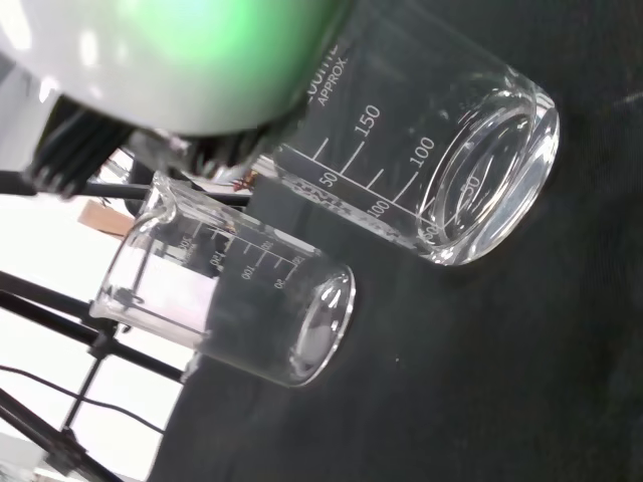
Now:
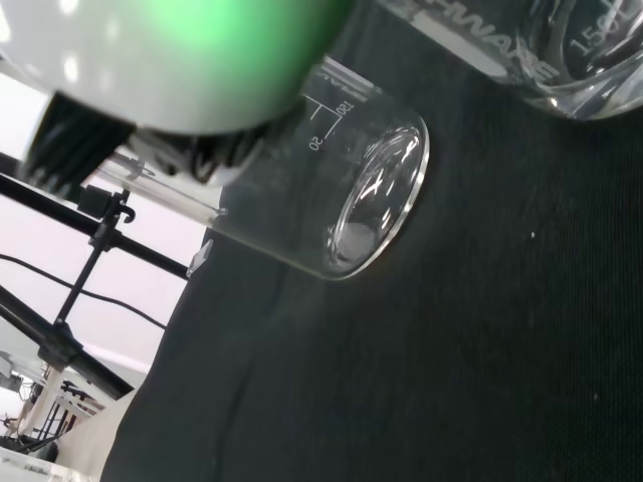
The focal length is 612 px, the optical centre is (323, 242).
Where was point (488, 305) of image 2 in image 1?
[378, 404]
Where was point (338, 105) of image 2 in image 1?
[293, 258]
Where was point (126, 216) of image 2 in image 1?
[123, 326]
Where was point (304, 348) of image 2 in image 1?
[275, 440]
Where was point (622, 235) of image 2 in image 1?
[435, 362]
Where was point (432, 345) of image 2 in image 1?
[349, 432]
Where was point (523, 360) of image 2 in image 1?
[391, 438]
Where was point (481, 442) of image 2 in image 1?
out of view
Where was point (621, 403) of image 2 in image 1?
[427, 458]
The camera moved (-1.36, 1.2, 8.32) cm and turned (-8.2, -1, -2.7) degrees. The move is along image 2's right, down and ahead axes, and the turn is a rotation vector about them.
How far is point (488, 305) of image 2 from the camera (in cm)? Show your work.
Match in image 1: (378, 404)
Lens distortion: small
Corrected for the turn = (378, 404) rotated by (8.2, 1, 2.7) degrees = (382, 316)
Parallax in x = 382 - 488 = -106 px
Pixels from centre = 382 - 323 = 59 px
Depth = (focal length × move right - pixels from centre × move ahead) / parallax = (612 × (-1.36) - 59 × 8.32) / (-106) = (-832.32 - 490.88) / (-106) = -1323.2 / (-106) = 12.5 cm
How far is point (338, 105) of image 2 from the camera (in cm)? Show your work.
Match in image 1: (293, 258)
Lens distortion: small
Corrected for the turn = (293, 258) rotated by (8.2, 1, 2.7) degrees = (305, 169)
Parallax in y = 169 - 105 = 64 px
Pixels from centre = 169 - 242 = -73 px
Depth = (focal length × move down - pixels from centre × move ahead) / parallax = (612 × 1.2 - (-73) × 8.32) / 64 = (734.4 - (-607.36)) / 64 = 1341.76 / 64 = 21.0 cm
